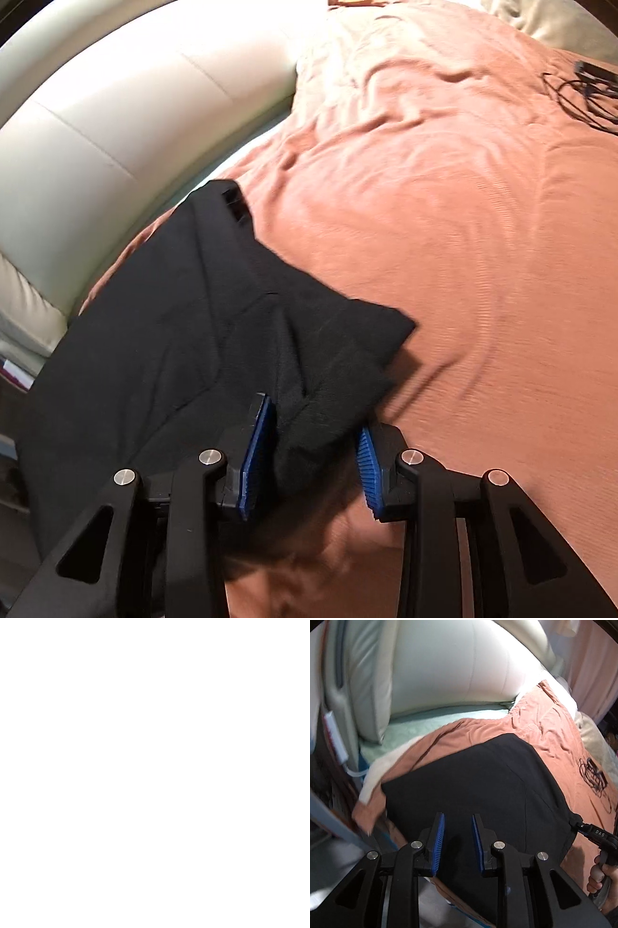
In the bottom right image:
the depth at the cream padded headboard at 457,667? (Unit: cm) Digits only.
30.0
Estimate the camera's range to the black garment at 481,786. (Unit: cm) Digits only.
18.6
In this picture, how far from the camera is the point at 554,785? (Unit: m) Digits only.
0.260
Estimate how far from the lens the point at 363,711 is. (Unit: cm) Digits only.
19.4
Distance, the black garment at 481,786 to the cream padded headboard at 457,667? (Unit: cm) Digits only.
31.2
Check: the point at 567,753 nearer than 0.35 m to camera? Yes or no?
No
